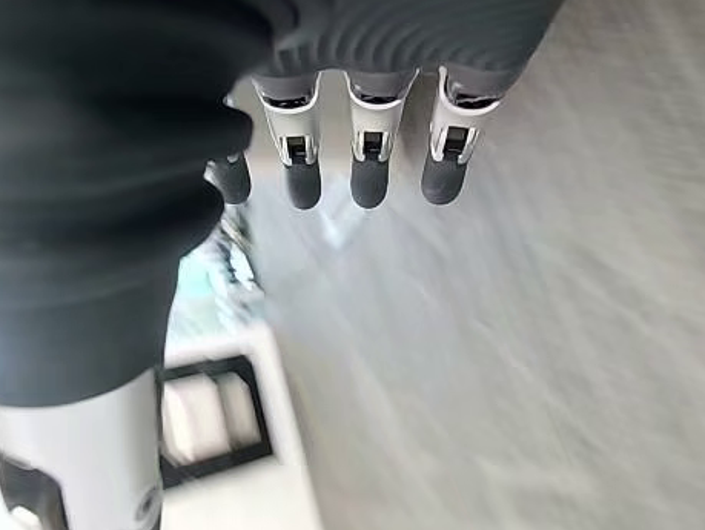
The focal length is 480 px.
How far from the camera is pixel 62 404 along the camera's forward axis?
5.8 cm

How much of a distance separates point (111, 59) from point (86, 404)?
4.2 cm

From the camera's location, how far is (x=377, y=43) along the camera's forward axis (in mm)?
84

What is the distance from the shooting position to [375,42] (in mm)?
83

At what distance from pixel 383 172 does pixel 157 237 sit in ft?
0.434

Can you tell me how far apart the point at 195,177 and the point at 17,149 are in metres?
0.022

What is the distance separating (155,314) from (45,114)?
30 mm

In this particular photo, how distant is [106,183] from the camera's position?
0.163 ft

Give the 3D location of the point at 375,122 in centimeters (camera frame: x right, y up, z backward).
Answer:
(0.7, 4.4, -15.0)

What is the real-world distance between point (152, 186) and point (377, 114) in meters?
0.103

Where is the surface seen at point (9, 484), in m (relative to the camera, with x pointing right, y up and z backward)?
(-0.046, -0.030, -0.062)

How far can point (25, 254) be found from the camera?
4.7 cm

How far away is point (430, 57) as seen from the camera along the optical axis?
9.2 centimetres

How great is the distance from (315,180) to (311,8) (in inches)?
5.64

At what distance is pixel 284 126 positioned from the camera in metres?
0.188

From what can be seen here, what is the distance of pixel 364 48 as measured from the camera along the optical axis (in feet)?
0.276

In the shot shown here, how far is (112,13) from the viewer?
0.044 meters

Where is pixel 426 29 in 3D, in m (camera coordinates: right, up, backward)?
(0.012, 0.039, -0.082)
